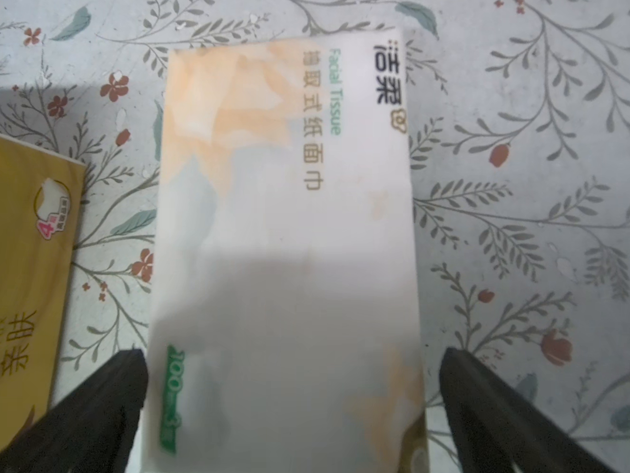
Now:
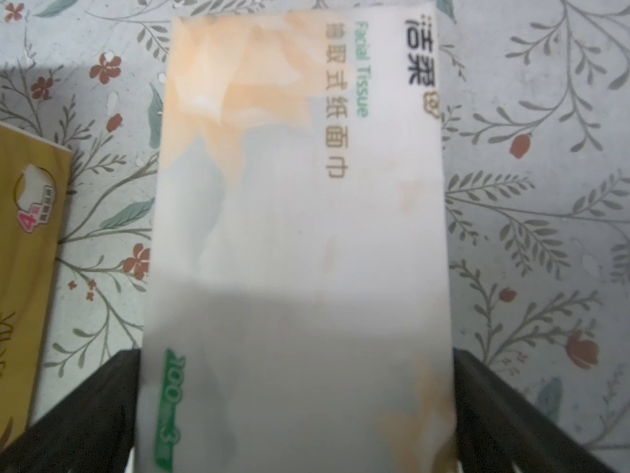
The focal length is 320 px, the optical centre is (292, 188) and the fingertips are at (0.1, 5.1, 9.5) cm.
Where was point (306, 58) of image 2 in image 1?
[285, 83]
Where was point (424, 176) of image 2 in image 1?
[391, 187]
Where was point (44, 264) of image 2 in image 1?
[60, 268]
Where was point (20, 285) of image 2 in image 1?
[40, 287]
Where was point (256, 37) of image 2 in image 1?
[242, 66]
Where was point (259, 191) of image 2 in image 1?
[246, 205]
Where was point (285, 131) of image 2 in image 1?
[268, 149]
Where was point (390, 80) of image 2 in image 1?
[361, 101]
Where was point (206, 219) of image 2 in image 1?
[201, 229]
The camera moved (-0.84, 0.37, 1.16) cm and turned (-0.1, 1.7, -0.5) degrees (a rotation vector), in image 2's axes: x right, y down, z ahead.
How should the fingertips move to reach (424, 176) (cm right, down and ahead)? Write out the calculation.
In image 1: (391, 187)
Lens distortion: small
Corrected for the turn = (391, 187) rotated by (0.1, -1.7, 0.5) degrees = (381, 187)
Shift in x = 381 - 424 = -43 px
Pixels from centre = 381 - 292 = 89 px
Depth = (focal length * move right - pixels from centre * move ahead) / shift = (320 * (-0.84) - 89 * 1.16) / (-43) = (-268.8 - 103.24) / (-43) = -372.04 / (-43) = 8.7 cm
Right of the camera = (x - centre x) * depth / focal length = (424 - 292) * 8.7 / 320 = 3.6 cm
Down from the camera = (y - centre y) * depth / focal length = (176 - 188) * 8.7 / 320 = -0.3 cm
From the fingertips = (right, down, depth) - fingertips = (3.6, -0.3, 8.7) - (0.1, 5.1, 9.5) = (3.5, -5.4, -0.8) cm
Between the fingers? no
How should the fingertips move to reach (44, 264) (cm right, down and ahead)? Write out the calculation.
In image 1: (60, 268)
Lens distortion: small
Corrected for the turn = (60, 268) rotated by (0.1, -1.7, 0.5) degrees = (45, 267)
Shift in y = 267 - 264 = 3 px, too small to triangulate
Estimated depth ~ 14.4 cm
Right of the camera ~ -11.2 cm
Down from the camera ~ 3.2 cm
From the fingertips = (right, down, depth) - fingertips = (-11.2, 3.2, 14.4) - (0.1, 5.1, 9.5) = (-11.3, -1.9, 4.9) cm
Between the fingers? no
